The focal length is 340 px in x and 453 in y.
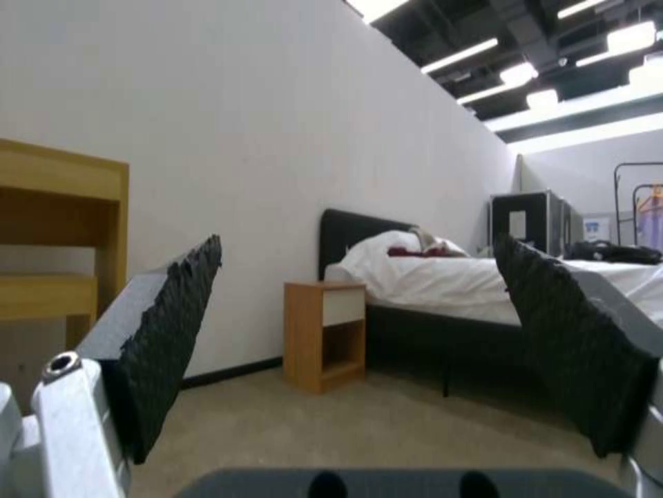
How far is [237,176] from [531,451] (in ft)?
5.841

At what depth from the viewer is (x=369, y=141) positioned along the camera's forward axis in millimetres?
2845

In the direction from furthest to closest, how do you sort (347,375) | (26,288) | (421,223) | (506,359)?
(421,223)
(347,375)
(506,359)
(26,288)

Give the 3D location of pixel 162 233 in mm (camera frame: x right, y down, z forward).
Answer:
(-876, -62, 1728)

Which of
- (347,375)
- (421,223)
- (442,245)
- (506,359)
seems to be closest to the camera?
(506,359)

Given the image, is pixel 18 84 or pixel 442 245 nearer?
pixel 18 84

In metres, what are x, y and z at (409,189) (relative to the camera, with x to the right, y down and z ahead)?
(0.737, -0.435, 3.246)

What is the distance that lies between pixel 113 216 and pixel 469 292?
5.221 feet

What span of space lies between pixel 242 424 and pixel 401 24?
5484mm

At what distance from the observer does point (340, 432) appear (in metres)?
1.418

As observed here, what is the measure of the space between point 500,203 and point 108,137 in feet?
14.288

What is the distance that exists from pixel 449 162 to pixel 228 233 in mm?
2734

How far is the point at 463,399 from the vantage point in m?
1.779

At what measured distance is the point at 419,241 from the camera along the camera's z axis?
2.496 m

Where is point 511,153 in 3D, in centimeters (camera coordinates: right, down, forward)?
(274.5, -109.9, 515.1)

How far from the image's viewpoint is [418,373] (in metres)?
2.175

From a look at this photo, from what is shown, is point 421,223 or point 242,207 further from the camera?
point 421,223

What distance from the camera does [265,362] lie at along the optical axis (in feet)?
7.063

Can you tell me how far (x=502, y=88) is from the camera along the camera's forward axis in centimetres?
622.7

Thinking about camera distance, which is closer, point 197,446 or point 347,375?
point 197,446

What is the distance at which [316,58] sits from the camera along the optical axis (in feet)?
8.003

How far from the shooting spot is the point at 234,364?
201.1cm

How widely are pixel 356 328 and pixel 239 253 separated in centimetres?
78.6
